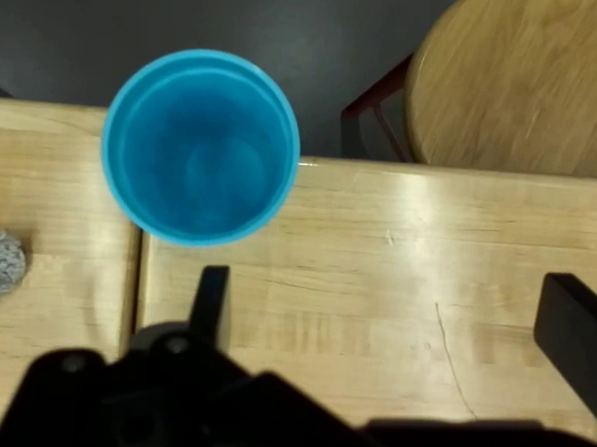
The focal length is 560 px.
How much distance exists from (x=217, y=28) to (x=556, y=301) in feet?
4.488

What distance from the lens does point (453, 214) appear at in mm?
369

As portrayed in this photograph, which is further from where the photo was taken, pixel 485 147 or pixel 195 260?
pixel 485 147

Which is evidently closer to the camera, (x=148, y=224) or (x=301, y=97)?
(x=148, y=224)

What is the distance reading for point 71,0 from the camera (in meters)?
1.382

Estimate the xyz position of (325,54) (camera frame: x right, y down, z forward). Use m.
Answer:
(0.067, -0.418, 1.403)

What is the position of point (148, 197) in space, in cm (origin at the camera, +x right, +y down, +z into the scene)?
(-6.6, -1.2, 24.7)

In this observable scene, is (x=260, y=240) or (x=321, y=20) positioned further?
(x=321, y=20)

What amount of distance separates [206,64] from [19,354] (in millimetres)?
243

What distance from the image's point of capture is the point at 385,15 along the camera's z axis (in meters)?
1.414

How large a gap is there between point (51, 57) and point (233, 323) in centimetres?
124.3

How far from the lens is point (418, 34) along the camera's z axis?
141.2 cm

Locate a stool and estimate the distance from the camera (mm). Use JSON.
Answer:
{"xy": [541, 72], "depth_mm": 699}

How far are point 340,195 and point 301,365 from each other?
0.113 meters

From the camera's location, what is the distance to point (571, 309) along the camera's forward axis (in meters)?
0.145

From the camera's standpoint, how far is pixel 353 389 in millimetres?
365

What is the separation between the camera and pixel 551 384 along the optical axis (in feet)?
1.213

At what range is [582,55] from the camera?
701mm
